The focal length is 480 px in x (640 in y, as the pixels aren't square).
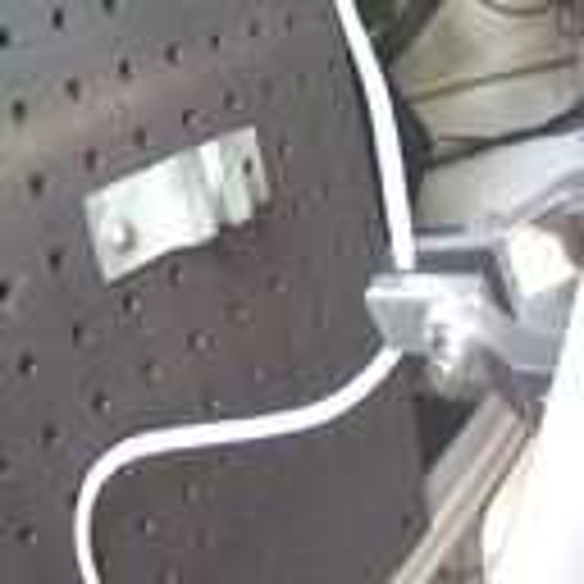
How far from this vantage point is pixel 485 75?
883mm

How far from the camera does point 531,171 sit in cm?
85.7

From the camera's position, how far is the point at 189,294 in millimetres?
220

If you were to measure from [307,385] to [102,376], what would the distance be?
0.374ft

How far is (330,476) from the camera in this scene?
0.908 ft

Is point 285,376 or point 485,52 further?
point 485,52

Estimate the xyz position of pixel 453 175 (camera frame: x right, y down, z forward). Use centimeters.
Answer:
(36.7, -19.1, 100.5)

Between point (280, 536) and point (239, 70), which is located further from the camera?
point (280, 536)

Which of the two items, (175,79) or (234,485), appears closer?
(175,79)

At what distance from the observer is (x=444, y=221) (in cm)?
105.5

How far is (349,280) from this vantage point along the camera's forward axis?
0.280m

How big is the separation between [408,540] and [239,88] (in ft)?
0.844

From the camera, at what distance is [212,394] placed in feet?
0.761

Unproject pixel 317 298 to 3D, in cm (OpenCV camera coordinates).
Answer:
(1.6, 0.3, 26.6)

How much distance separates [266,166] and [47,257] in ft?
0.376

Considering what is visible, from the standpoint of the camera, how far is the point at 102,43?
19.0 centimetres

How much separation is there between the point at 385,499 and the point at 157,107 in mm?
233

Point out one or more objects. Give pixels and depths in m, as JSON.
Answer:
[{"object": "clip", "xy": [171, 207], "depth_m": 0.203}]
